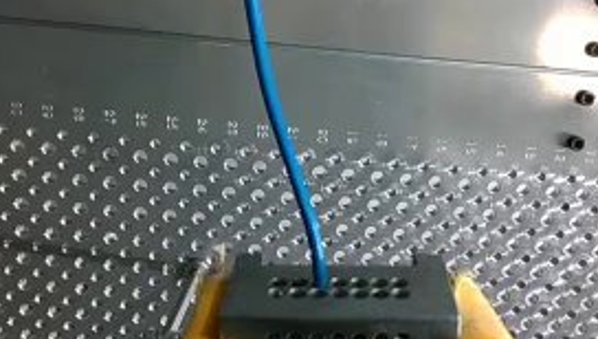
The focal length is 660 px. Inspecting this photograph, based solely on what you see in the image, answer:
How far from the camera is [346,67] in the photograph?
1.405ft

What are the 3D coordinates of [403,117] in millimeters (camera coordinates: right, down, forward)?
(69, -34, 435)

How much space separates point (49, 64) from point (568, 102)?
0.335 metres

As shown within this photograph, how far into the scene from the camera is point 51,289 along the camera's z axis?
474 mm

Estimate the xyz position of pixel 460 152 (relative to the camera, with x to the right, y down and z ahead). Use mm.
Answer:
(108, -11, 440)

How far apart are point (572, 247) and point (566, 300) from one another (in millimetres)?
40

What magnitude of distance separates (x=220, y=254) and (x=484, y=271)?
187 millimetres

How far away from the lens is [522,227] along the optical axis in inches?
17.79

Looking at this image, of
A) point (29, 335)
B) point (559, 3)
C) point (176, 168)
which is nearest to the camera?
point (559, 3)

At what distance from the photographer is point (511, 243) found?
45.9 cm

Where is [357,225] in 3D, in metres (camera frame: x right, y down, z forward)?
(0.040, 0.039, 0.456)

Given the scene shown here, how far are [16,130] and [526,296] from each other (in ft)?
1.206

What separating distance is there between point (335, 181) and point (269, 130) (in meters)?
0.056

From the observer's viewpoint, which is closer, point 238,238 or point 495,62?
point 495,62

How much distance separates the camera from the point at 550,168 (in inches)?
17.36

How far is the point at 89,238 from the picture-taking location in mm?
465

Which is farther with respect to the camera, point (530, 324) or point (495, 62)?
point (530, 324)

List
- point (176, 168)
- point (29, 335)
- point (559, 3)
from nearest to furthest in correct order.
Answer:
point (559, 3) → point (176, 168) → point (29, 335)

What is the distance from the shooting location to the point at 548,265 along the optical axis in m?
0.459

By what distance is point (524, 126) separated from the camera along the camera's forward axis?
434 millimetres

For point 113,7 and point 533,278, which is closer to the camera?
point 113,7

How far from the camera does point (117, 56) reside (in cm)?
43.2

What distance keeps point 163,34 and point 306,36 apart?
91mm
